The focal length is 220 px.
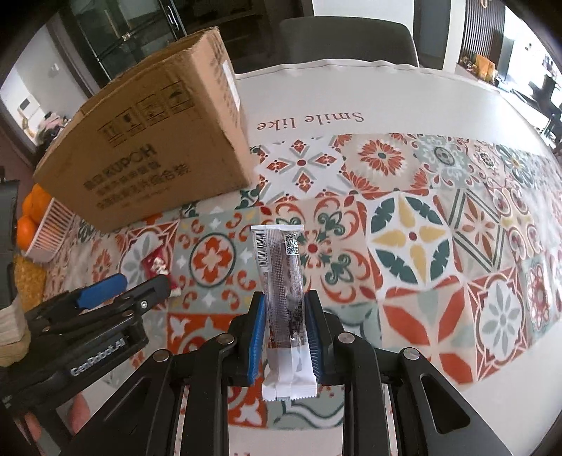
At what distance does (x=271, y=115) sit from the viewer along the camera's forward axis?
0.892 ft

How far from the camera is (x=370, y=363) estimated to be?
0.060 metres

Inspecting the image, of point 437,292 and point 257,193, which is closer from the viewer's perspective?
point 437,292

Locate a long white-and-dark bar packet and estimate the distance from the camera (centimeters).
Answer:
(282, 301), 11.7 centimeters

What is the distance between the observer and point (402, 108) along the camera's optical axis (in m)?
0.245

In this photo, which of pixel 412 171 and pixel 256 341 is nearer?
pixel 256 341

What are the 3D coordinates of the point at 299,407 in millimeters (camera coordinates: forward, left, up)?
(129, -11, -125)

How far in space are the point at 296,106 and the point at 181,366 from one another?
32.7 centimetres

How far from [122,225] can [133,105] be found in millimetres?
180

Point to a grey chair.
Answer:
[347,38]

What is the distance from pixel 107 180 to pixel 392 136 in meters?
0.322

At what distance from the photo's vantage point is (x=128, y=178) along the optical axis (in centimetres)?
16.1

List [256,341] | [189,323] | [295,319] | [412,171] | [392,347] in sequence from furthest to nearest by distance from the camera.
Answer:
[412,171]
[189,323]
[392,347]
[295,319]
[256,341]

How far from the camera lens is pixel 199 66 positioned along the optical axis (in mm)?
98

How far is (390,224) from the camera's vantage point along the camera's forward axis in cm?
17.7

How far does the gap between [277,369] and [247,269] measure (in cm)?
9.5

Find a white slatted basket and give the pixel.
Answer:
[49, 228]

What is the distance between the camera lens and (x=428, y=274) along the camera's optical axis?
15.3 cm

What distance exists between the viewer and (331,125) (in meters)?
0.243

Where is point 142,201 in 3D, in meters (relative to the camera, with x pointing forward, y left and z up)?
(0.197, 0.155, 0.044)
